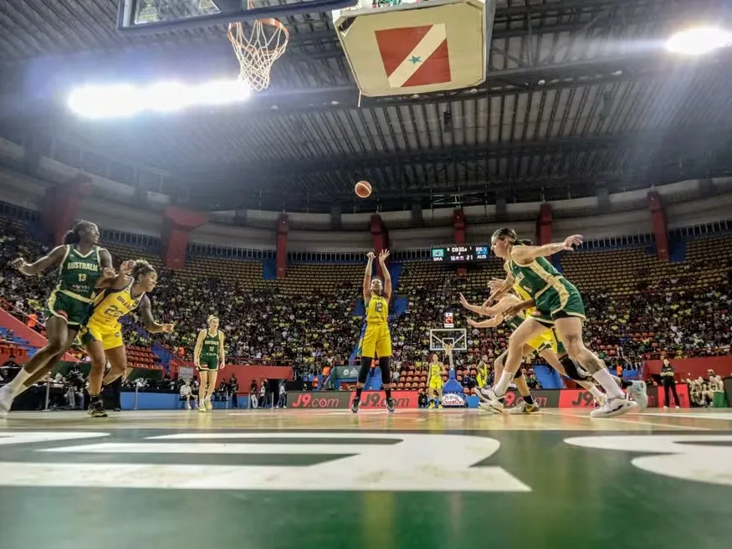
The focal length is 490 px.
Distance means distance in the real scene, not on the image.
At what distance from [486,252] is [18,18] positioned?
18.7 metres

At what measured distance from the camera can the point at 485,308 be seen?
6427 mm

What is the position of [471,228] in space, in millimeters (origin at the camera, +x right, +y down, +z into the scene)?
(5503, -2428, 25786)

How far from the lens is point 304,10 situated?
15.5 feet

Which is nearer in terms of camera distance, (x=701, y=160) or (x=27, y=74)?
(x=27, y=74)

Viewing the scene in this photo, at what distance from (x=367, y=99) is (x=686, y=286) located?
16816 millimetres

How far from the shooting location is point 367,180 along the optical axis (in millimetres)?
22765

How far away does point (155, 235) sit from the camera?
78.9 ft

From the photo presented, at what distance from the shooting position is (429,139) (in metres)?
19.1

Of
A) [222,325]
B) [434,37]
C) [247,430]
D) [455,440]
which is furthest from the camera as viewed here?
[222,325]

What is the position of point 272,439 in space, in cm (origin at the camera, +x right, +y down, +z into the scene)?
(-40, 71, 211)

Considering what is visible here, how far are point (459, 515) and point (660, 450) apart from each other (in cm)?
121

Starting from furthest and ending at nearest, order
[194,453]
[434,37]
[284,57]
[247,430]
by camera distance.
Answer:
[284,57], [434,37], [247,430], [194,453]

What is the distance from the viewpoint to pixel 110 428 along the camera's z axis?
9.82ft

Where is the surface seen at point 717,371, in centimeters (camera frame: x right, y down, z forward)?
(1225, 337, 1723)

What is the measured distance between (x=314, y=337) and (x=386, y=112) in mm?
10892

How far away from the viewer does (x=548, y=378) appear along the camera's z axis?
1934cm

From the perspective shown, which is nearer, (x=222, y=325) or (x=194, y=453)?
(x=194, y=453)

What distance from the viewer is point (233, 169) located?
2064 cm

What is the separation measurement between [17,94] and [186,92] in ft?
15.0

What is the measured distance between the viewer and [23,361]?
499 inches

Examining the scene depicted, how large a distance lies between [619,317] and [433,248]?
8653 mm
